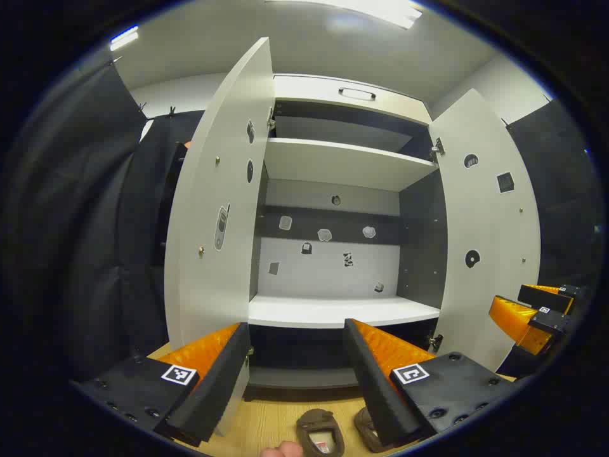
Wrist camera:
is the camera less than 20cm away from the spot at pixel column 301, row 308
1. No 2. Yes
1

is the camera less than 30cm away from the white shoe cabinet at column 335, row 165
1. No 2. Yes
1

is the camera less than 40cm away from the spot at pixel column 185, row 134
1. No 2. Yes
1

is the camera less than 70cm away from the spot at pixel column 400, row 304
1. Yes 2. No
1

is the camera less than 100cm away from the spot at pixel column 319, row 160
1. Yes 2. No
1

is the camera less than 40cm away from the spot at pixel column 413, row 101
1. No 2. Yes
1

